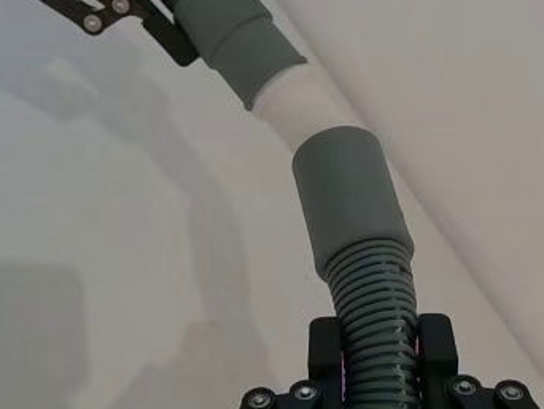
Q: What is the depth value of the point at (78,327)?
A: roughly 9 inches
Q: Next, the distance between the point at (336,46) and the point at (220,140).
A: roughly 7 inches
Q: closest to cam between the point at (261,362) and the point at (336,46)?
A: the point at (261,362)
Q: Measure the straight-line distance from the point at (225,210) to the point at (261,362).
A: roughly 3 inches
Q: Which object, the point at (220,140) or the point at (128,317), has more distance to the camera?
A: the point at (220,140)
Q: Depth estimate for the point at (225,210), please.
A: roughly 11 inches
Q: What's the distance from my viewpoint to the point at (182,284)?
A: roughly 10 inches
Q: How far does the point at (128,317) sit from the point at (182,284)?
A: roughly 1 inch
